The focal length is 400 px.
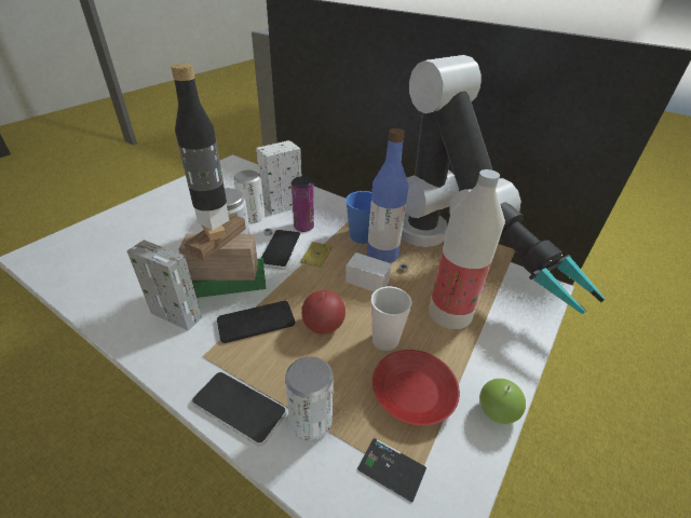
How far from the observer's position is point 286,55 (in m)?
1.312

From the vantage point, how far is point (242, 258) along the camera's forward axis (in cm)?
78.0

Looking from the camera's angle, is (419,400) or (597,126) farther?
(597,126)

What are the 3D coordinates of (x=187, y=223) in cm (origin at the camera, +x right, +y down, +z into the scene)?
(-40.8, -9.1, 103.7)

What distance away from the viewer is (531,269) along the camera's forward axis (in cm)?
74.7

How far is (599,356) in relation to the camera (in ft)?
5.093

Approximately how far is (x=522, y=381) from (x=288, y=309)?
0.447 meters

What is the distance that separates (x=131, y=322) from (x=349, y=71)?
36.08 inches

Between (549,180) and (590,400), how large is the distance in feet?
2.792

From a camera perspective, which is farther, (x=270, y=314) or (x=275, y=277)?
(x=275, y=277)

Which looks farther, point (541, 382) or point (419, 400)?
point (541, 382)

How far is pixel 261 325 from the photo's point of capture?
0.765 m

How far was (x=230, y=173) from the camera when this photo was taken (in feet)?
4.137

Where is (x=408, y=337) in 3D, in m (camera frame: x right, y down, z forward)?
(0.120, 0.149, 0.766)

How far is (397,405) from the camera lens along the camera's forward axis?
649mm

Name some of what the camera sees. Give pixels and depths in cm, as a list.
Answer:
- phone (240,408): 63.3 cm
- bottle (388,203): 83.3 cm
- box (279,174): 102.1 cm

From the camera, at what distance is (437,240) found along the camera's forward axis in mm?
981

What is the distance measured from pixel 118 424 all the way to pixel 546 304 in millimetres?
1297
